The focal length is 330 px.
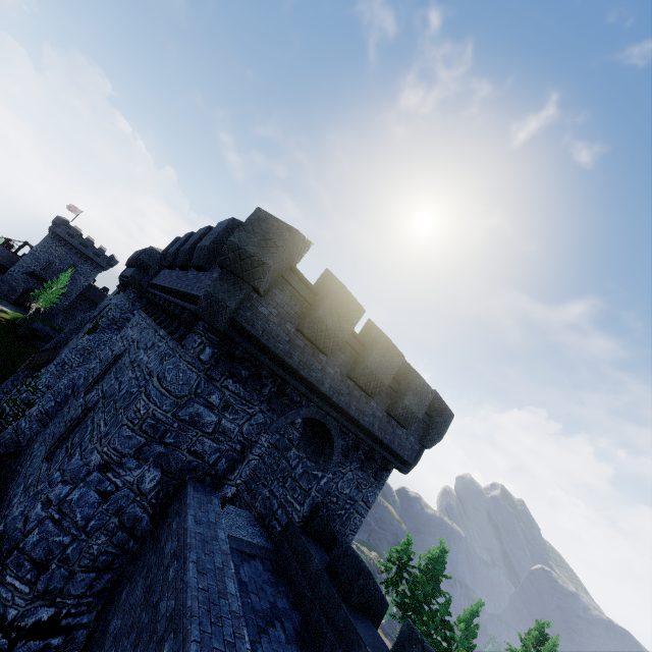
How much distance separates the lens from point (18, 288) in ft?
191

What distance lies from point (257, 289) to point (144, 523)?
20.3ft

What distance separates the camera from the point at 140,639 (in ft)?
16.4

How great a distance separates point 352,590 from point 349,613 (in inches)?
19.3

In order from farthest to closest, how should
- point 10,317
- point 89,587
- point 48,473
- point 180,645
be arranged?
point 10,317
point 48,473
point 89,587
point 180,645

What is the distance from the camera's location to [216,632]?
173 inches

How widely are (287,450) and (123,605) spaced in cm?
928

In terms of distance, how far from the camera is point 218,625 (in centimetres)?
453

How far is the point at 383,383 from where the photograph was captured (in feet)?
35.6

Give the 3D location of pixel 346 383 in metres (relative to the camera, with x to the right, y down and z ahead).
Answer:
(0.68, 1.87, 10.57)

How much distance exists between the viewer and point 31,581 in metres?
6.32

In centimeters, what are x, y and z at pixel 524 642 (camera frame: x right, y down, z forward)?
(2125, 3393, 3497)

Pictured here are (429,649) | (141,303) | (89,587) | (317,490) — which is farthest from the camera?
(141,303)

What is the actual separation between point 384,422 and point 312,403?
312 cm

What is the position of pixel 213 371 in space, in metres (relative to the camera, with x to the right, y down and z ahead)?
(-2.93, 1.18, 8.48)

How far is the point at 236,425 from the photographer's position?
29.8 feet

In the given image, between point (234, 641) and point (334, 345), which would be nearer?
point (234, 641)

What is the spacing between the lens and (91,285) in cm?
6606

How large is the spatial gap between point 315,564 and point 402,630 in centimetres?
308

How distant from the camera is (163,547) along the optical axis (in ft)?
21.9

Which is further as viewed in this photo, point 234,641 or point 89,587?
point 89,587

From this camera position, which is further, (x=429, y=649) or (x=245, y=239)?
(x=245, y=239)

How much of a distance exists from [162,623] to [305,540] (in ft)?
19.0
